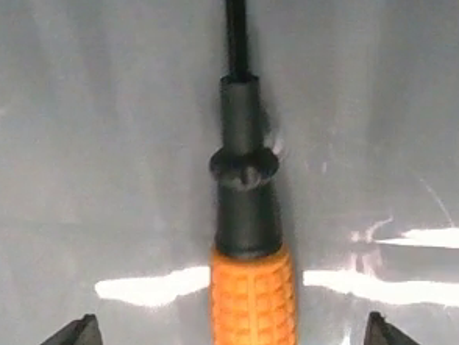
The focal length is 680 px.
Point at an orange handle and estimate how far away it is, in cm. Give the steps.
Position in the image: (253, 303)
Edges: (214, 340), (296, 336)
Size in pixels = √((296 − 214)² + (340 − 336)²) = 82 px
Actual size ≈ 2.1 cm
Distance = focal length × actual size / size in pixels = 680 × 2.1 / 82 = 17.4 cm
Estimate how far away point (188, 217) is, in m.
0.179
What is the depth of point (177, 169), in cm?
17.0
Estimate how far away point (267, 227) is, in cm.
16.0
